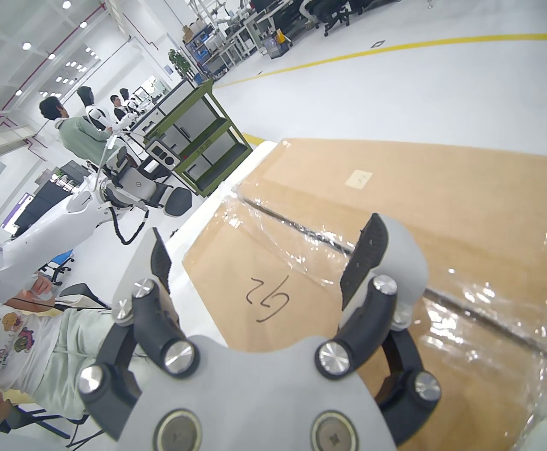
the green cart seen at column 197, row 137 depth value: 1.8 m.
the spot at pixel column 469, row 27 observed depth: 1.2 m.
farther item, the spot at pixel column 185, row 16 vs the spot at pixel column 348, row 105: The spot at pixel column 185, row 16.
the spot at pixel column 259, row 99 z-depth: 2.8 m.
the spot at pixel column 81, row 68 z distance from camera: 4.7 m.
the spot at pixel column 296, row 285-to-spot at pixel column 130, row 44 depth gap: 4.6 m.
